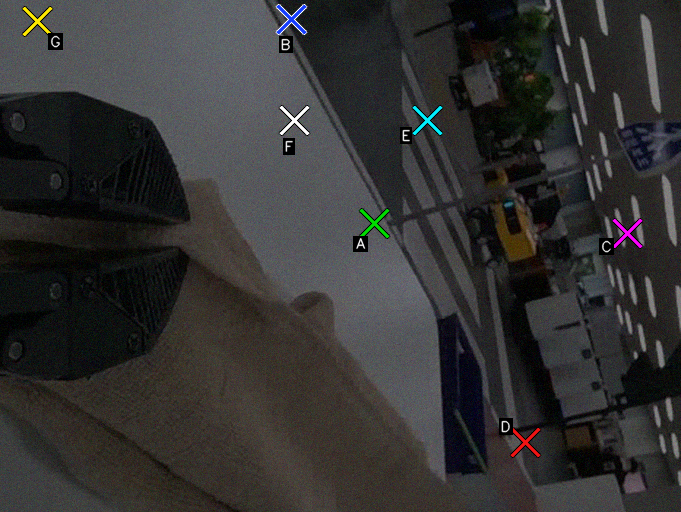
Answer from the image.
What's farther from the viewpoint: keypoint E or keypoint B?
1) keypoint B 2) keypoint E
2
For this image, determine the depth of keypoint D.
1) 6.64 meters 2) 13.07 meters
1
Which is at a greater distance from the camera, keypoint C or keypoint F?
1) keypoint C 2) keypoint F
1
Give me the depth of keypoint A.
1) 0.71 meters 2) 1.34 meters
1
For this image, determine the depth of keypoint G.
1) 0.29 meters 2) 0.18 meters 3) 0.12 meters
1
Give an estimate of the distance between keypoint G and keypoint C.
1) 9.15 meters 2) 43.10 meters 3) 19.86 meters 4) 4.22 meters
1
